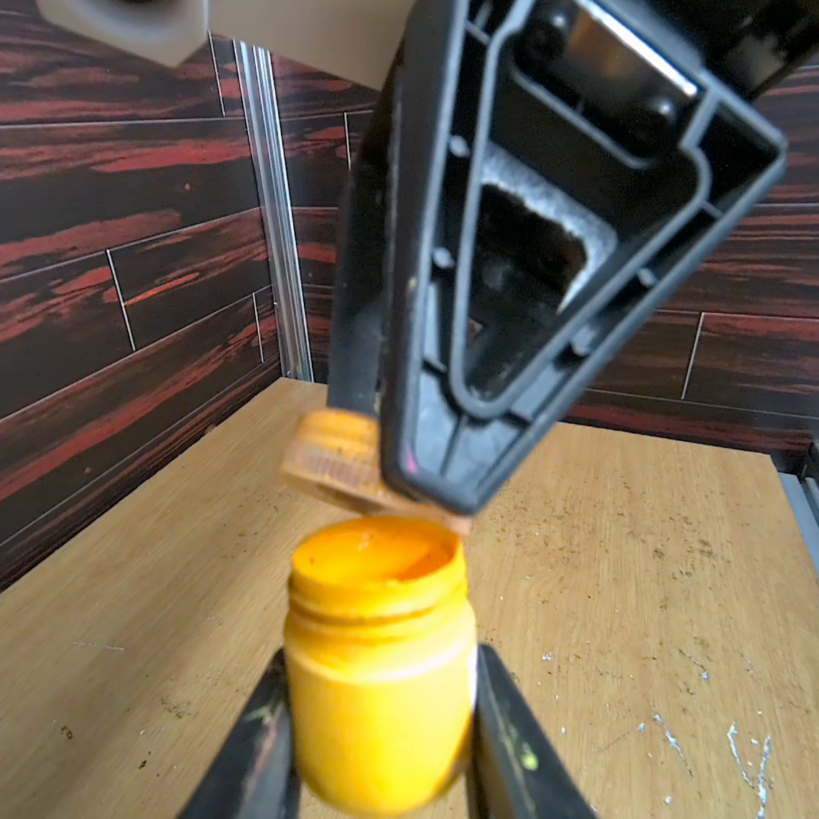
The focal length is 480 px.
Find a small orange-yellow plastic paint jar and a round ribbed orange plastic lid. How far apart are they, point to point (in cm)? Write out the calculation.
Small orange-yellow plastic paint jar: pixel (377, 674), depth ≈ 6.8 cm
Round ribbed orange plastic lid: pixel (332, 458), depth ≈ 7.7 cm
Difference across the image ≈ 2.8 cm
Depth difference = 7.7 − 6.8 = 0.9 cm
Total distance = √(difference across the image² + depth difference²) = √(2.8² + 0.9²) = 2.9 cm
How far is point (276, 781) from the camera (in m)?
0.073
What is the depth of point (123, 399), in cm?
55.8
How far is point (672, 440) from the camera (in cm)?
60.2
